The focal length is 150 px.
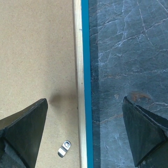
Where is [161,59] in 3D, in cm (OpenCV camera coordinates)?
(7.1, -2.2, 13.6)

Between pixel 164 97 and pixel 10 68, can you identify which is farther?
pixel 10 68

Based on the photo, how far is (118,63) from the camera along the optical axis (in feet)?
0.494

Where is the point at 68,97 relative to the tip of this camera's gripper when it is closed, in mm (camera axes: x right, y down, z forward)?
(-17, -3, 14)

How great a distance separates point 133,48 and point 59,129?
117 mm

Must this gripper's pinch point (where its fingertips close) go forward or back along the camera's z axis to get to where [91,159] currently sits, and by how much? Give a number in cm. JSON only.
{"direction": "forward", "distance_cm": 2.0}

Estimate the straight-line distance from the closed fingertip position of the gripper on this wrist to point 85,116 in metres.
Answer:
0.021

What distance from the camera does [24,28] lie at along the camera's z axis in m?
0.167

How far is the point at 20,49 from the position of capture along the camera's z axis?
0.173m

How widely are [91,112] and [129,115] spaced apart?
49mm

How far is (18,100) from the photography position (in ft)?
0.588

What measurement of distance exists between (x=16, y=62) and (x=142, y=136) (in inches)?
5.99

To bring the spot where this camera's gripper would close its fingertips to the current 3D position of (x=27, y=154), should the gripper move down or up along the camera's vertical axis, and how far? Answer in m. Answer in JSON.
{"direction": "down", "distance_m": 0.029}

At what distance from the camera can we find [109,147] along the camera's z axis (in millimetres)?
165

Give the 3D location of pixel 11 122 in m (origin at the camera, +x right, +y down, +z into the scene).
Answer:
(-0.041, 0.022, 0.086)

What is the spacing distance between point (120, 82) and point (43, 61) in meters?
0.085

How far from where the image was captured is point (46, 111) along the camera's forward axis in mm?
144

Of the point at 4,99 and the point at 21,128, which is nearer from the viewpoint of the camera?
the point at 21,128

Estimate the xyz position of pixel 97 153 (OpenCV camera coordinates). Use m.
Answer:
(0.015, 0.080, 0.171)

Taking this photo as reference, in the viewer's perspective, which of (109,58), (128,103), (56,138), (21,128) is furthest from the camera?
(56,138)

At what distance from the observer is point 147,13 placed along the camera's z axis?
0.443ft

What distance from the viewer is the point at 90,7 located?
0.153 m

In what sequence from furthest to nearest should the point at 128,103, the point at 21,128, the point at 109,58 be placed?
the point at 109,58 → the point at 128,103 → the point at 21,128

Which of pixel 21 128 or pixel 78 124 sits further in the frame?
pixel 78 124

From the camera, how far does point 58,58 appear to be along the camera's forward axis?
161 mm

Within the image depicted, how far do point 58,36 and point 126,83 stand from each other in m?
0.084
